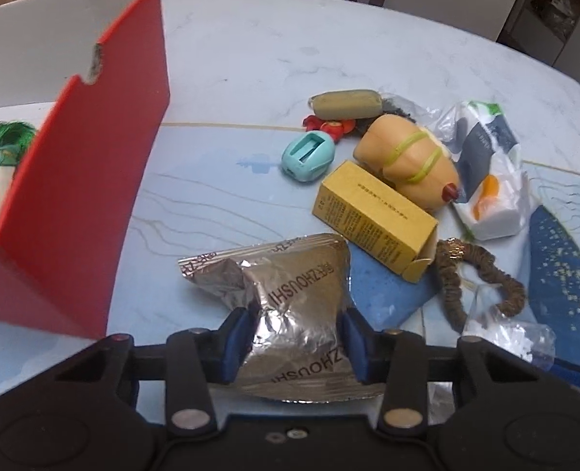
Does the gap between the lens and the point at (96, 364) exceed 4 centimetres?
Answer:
Yes.
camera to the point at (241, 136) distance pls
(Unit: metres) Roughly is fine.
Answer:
0.25
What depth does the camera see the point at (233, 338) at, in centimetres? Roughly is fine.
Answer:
11
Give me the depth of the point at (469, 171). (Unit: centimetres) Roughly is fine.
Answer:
24
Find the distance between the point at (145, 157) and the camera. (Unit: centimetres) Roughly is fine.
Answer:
23
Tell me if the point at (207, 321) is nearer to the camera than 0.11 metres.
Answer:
No.
